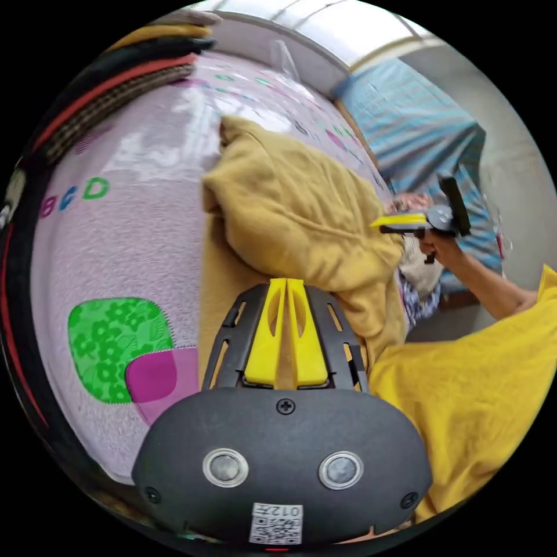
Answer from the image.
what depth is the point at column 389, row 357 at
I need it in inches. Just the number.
14.5

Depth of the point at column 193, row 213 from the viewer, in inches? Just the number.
9.0

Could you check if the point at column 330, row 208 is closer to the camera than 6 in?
Nope.

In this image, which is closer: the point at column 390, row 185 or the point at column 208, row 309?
point at column 208, row 309

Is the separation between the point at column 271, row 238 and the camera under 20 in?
Yep.

